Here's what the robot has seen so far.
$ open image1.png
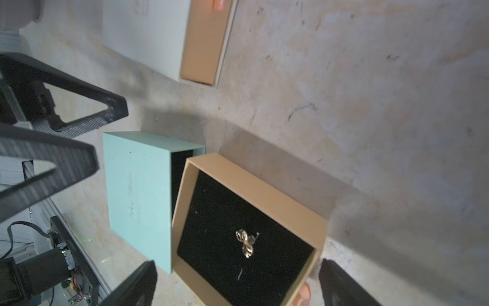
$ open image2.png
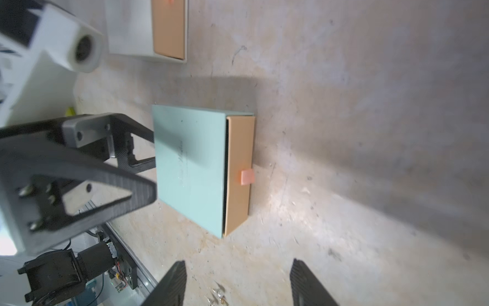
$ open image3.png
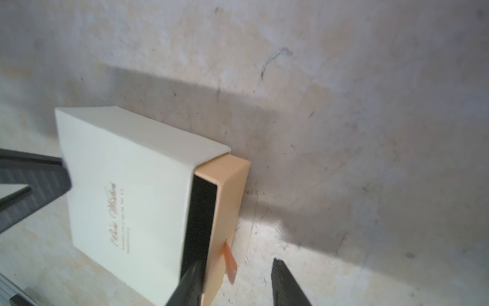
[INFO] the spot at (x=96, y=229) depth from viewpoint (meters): 0.113
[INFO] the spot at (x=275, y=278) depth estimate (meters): 0.084
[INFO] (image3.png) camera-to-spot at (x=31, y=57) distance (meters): 0.155
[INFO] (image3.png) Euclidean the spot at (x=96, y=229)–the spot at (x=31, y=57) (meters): 0.155
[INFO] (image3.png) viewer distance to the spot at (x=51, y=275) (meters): 0.258
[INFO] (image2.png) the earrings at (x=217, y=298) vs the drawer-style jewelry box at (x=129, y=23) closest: drawer-style jewelry box
